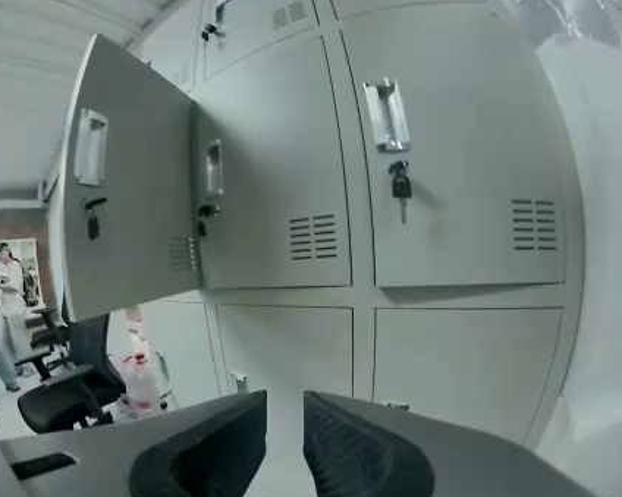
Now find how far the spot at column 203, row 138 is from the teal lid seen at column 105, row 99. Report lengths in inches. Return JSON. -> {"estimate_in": null}
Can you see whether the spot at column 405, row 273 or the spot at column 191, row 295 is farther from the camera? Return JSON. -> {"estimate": "spot at column 191, row 295"}
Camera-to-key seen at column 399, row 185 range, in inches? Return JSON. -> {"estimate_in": 9.1}
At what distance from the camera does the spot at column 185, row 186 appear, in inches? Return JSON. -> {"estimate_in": 15.0}
